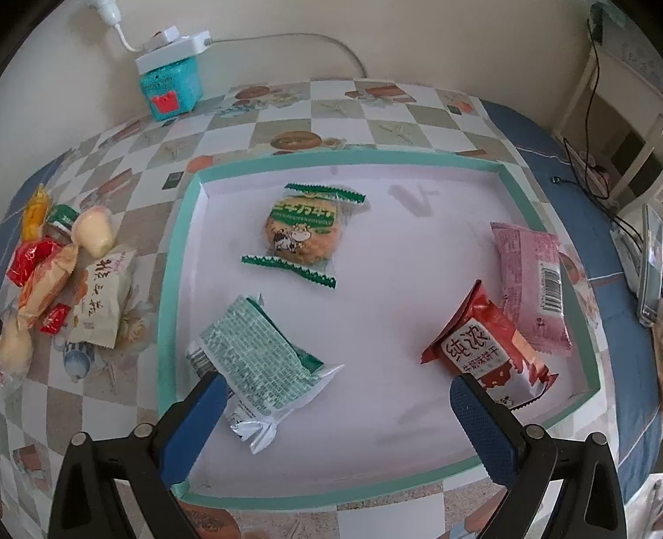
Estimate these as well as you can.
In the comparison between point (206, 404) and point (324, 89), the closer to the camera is point (206, 404).
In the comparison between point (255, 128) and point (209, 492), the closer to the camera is point (209, 492).
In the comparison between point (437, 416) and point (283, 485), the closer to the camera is point (283, 485).
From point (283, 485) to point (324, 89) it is 45 centimeters.
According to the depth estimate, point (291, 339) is 16 centimeters from the camera.
